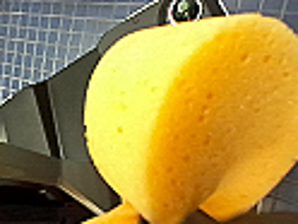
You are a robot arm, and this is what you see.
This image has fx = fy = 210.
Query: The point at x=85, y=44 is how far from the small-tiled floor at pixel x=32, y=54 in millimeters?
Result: 250
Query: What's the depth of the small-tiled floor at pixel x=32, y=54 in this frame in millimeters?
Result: 799
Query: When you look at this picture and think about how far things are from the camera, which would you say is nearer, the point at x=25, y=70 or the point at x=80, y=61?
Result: point at x=80, y=61
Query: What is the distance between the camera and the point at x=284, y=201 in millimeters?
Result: 606
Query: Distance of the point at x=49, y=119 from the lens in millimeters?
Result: 478
